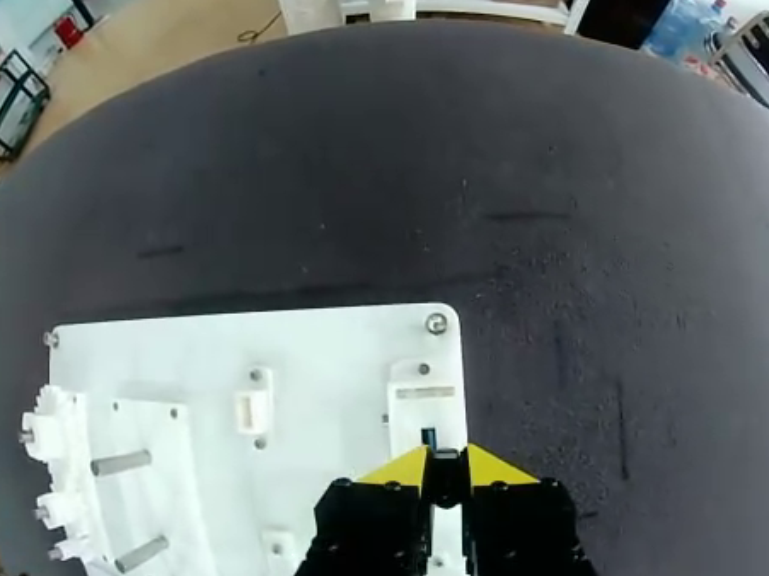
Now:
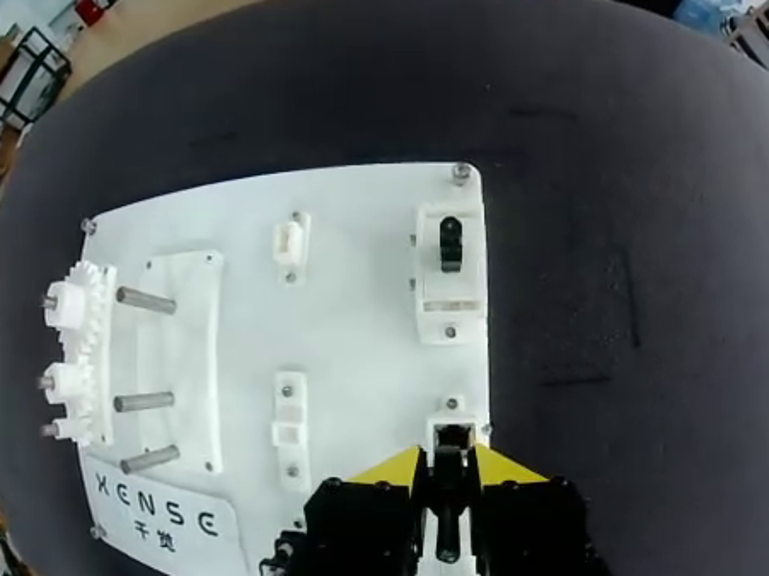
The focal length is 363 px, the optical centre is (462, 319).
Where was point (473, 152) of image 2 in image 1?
[448, 282]
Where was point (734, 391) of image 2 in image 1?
[724, 491]
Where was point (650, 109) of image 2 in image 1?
[647, 192]
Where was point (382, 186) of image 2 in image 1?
[347, 336]
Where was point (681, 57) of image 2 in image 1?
[676, 112]
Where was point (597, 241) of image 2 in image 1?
[588, 374]
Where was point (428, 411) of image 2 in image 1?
hidden
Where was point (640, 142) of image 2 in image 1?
[636, 238]
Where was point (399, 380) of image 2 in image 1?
hidden
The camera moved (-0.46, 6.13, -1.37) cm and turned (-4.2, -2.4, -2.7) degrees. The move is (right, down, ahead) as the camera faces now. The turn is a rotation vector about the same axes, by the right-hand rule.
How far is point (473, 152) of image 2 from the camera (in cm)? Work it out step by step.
Match in image 1: (448, 282)
Lens distortion: too large to triangulate
Depth by eye ≈ 18.7 cm
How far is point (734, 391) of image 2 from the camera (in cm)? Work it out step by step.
Match in image 1: (724, 491)
Lens distortion: too large to triangulate
Depth by eye ≈ 18.4 cm
